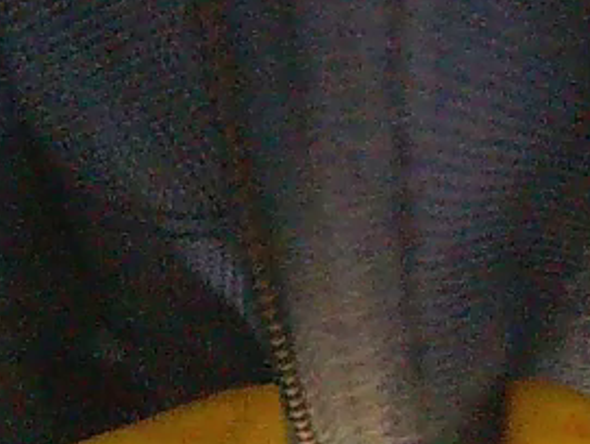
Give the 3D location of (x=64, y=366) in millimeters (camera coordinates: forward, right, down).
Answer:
(95, -24, 15)

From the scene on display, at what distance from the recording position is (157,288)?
0.087 metres

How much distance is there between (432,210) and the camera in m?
0.075

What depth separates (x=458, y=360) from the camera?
0.277 ft

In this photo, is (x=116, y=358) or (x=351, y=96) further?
(x=116, y=358)

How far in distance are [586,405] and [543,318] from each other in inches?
0.41

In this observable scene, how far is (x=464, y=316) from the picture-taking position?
8.2cm

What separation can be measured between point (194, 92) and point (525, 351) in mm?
44

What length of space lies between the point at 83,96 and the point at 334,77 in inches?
0.94

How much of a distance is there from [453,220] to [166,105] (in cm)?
2.7

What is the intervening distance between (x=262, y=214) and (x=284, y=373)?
0.019 metres

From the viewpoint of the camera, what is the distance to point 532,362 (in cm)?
9.1

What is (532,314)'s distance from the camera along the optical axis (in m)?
0.088

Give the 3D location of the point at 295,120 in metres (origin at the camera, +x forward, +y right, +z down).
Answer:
(0.071, 0.000, -0.008)

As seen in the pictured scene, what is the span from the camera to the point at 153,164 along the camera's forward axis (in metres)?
0.079

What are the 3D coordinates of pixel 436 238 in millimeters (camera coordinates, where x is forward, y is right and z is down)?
(77, 13, 1)

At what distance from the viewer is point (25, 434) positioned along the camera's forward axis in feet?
0.317

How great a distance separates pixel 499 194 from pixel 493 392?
23 millimetres

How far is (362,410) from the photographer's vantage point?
0.280 feet
